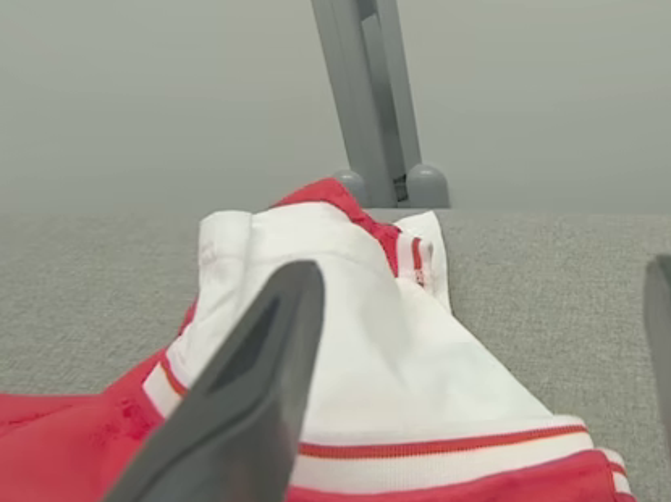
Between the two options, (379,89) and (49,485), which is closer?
(49,485)

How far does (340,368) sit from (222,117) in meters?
0.560

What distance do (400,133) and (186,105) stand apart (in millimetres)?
206

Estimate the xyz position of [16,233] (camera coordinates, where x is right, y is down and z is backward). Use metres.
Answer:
(-0.190, -0.012, -0.523)

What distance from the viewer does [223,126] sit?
783 mm

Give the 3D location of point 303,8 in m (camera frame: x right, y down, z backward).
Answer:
(-0.029, -0.206, -0.681)

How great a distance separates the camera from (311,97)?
730 millimetres

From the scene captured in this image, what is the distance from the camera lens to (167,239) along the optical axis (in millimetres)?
474

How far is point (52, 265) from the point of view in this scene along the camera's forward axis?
0.463m

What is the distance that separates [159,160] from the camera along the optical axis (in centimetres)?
83.4

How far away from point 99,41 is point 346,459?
63.6 cm

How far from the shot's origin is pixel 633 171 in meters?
0.672

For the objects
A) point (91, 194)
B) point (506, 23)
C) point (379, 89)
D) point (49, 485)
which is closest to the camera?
point (49, 485)

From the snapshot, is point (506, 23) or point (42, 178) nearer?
point (506, 23)

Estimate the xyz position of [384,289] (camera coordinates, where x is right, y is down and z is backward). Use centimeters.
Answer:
(1.7, 1.3, -28.0)

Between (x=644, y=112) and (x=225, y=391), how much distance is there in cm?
62.5

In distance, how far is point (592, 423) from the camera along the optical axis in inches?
10.87

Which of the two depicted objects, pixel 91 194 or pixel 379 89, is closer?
pixel 379 89

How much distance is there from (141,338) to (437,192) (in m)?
0.429

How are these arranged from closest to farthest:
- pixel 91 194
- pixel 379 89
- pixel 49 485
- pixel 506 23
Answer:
pixel 49 485, pixel 506 23, pixel 379 89, pixel 91 194

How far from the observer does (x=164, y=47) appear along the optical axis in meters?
0.752

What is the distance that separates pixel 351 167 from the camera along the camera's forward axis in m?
0.763

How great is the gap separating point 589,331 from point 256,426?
0.261 metres
